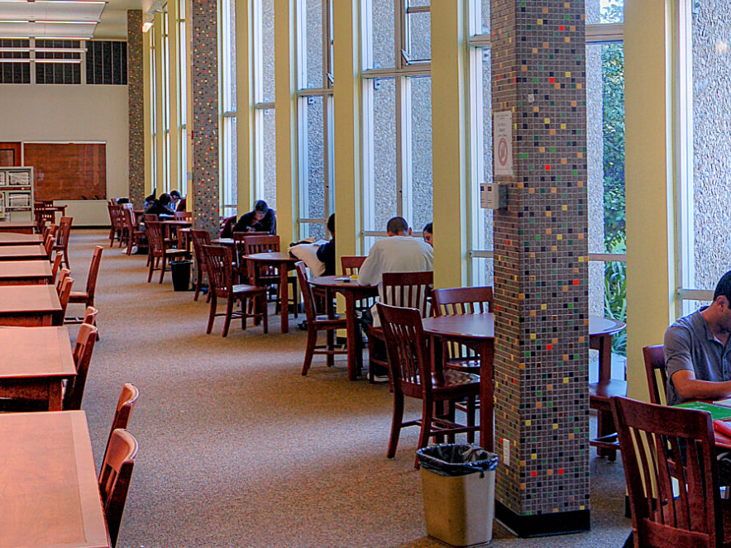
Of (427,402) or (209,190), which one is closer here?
(427,402)

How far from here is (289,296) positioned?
11459 millimetres

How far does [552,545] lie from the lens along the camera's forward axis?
4.66 meters

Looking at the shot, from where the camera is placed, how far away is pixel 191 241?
14.8m

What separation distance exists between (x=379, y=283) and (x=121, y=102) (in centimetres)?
2367

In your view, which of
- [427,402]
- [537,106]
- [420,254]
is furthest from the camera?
[420,254]

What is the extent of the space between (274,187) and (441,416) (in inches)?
329

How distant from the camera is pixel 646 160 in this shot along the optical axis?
18.2 ft

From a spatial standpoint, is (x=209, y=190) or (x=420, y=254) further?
(x=209, y=190)

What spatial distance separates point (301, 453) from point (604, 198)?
2150 millimetres

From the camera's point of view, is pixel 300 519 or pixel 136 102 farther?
pixel 136 102

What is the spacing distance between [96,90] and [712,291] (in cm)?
2685

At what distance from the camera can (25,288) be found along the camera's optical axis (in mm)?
7001

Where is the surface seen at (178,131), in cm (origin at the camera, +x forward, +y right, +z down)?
(2182, -331, -254)

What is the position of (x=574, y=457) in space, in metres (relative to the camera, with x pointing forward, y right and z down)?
(4.79, 0.84, 0.74)

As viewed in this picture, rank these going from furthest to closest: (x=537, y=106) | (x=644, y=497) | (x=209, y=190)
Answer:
(x=209, y=190)
(x=537, y=106)
(x=644, y=497)

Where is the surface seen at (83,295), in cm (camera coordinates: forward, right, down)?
(773, -175, 13)

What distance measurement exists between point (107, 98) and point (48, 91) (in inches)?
54.4

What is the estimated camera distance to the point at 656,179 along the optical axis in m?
5.51

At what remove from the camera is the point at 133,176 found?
28.0m

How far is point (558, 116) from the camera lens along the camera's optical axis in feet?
15.6

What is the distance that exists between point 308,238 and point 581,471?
25.2ft

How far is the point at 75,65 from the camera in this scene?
30.3m
